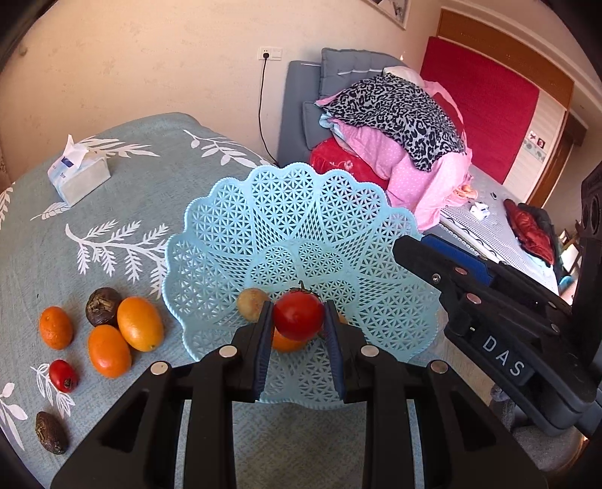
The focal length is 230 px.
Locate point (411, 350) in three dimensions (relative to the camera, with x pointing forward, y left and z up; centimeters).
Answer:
(12.9, -7.4, -6.7)

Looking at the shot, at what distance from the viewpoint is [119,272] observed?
180mm

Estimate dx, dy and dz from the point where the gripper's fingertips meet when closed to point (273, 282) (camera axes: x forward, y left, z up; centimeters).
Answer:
(7.3, 2.2, 0.5)

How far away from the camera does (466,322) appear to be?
6.3 centimetres

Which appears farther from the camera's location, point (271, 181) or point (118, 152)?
point (118, 152)

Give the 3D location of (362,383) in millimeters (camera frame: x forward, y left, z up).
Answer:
(66, -21, -45)

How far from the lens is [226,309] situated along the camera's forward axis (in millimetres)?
171

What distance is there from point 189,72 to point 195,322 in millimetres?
1236

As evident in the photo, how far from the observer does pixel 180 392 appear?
0.206 ft

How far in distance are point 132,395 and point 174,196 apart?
0.267 m

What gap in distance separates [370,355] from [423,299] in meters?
0.114

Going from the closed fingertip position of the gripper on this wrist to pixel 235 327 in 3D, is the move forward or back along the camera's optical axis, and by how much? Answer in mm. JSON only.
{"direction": "forward", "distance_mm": 33}

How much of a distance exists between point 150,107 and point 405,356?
1268mm

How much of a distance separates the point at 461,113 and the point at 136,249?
3.497 m

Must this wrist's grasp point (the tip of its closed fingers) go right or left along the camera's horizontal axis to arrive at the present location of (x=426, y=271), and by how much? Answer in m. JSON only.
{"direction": "right", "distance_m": 0.068}

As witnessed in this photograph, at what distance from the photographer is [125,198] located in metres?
0.247

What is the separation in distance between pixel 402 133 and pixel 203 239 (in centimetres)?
113.8

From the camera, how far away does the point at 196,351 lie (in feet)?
0.362

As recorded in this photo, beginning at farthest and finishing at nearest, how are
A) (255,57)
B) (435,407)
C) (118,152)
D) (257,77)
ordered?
(257,77), (255,57), (118,152), (435,407)

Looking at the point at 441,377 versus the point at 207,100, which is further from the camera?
the point at 207,100

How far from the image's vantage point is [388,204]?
0.711ft

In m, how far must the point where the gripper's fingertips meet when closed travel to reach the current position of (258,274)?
0.086

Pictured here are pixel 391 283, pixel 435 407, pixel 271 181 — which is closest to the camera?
pixel 435 407

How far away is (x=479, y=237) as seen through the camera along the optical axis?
932 mm

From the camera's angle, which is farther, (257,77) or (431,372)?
(257,77)

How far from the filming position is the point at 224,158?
1.088 feet

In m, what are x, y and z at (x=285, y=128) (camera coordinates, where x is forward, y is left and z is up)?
(1.441, 0.088, 0.828)
